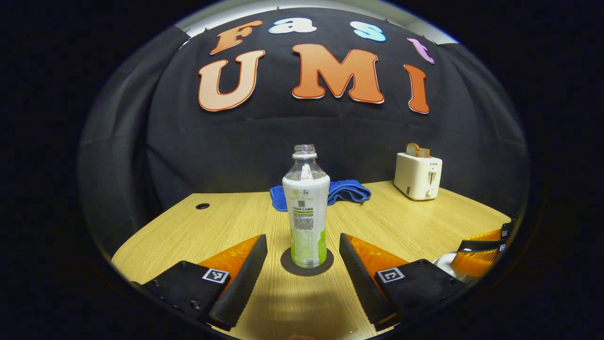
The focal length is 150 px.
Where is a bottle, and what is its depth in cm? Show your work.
Location: (306, 208)
Opposite edges: (286, 205), (326, 207)
Span in the image = sqrt((326 - 286)**2 + (207 - 205)**2) = 40 px
Real span ~ 4.8 cm
Distance from the camera = focal length * real span / span in the image = 150 * 4.8 / 40 = 18.0 cm
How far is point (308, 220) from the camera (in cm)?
17.2
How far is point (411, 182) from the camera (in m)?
0.431
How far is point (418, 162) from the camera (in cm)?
39.1
